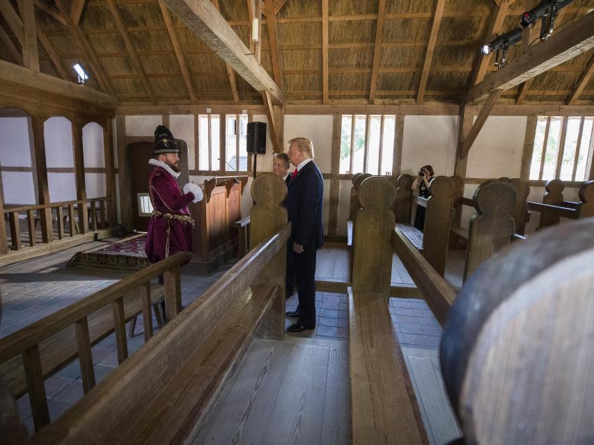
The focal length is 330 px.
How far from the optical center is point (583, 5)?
488 centimetres

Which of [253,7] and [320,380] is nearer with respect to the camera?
[320,380]

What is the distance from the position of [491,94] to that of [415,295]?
4048 mm

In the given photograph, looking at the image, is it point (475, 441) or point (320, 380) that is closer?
point (475, 441)

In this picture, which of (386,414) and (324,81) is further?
(324,81)

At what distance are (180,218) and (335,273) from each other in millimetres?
1793

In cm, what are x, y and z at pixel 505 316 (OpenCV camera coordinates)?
(17, 8, 27)

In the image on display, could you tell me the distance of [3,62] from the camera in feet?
15.2

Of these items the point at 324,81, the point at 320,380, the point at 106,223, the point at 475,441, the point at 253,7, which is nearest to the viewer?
the point at 475,441

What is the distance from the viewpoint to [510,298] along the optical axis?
267 mm

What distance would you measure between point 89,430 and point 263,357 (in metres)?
1.95

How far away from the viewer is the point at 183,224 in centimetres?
312

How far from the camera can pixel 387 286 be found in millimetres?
2309

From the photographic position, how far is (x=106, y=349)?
2637 mm

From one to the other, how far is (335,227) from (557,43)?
440 centimetres

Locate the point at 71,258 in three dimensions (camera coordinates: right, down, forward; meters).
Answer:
(-3.39, 0.54, 4.88)

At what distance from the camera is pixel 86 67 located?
21.8 feet

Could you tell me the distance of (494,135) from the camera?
21.2ft

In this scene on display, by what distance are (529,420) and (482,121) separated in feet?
21.2

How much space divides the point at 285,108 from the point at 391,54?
2204mm

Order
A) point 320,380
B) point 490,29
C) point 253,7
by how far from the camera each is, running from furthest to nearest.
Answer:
point 490,29 > point 253,7 > point 320,380

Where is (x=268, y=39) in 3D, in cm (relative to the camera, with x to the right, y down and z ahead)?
(-51, -320, 576)

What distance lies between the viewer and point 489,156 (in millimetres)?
6518
